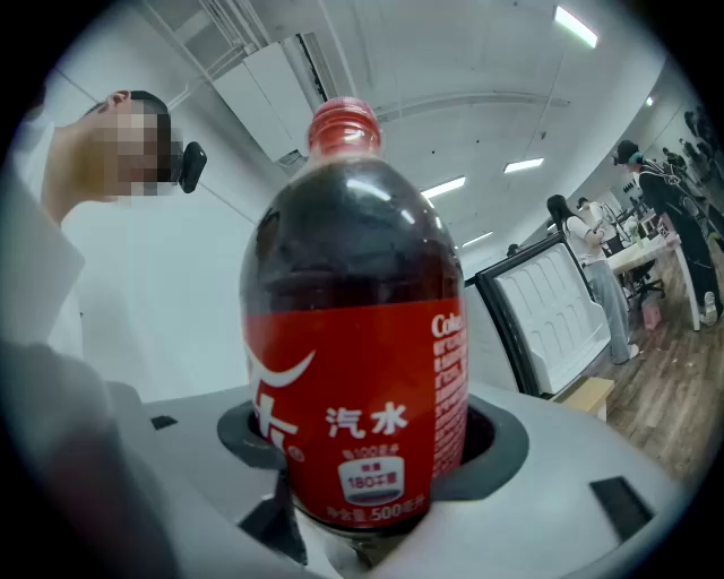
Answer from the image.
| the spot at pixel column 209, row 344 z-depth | 0.45 meters |
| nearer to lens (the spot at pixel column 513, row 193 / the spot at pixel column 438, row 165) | the spot at pixel column 438, row 165 |
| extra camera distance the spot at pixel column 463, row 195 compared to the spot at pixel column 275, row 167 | 2.12 meters |
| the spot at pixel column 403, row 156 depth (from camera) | 2.41 meters |
